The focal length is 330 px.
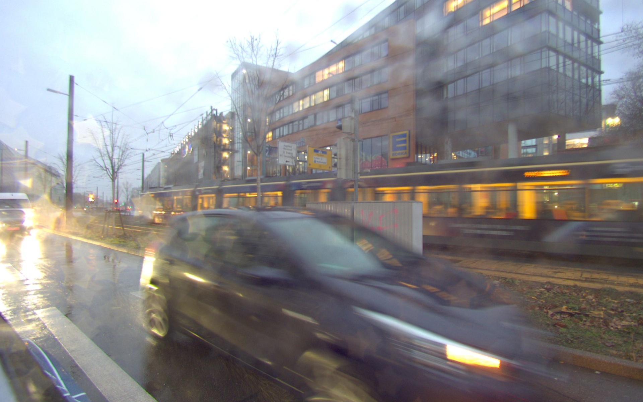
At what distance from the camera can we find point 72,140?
2138 centimetres

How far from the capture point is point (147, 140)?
81.1 ft

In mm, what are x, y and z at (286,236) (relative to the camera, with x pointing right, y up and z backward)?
(-373, -451, -4202)

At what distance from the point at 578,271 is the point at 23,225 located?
83.2ft

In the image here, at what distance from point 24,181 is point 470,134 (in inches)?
2157

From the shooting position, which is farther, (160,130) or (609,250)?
(160,130)

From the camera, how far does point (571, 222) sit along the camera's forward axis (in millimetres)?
10018

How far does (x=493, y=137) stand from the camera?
131ft

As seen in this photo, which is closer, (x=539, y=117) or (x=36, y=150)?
(x=539, y=117)

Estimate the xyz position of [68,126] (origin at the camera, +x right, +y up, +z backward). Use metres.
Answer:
(-15.87, 4.53, -21.37)

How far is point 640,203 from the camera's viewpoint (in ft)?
29.9

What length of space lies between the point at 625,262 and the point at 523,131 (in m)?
32.6

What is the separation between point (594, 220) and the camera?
9.68 m

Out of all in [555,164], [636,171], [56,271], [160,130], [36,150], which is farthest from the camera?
[36,150]

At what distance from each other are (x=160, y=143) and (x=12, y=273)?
15.9 m

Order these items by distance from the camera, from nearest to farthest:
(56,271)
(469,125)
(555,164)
(56,271) → (555,164) → (469,125)

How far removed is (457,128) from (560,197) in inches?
1148

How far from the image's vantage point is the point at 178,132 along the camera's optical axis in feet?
62.4

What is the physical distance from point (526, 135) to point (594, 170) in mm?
34124

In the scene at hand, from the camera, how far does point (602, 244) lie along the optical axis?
959cm

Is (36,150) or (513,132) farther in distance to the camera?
(36,150)

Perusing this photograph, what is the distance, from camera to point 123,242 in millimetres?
13321

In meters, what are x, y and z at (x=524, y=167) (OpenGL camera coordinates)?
(6.79, 1.02, -10.90)
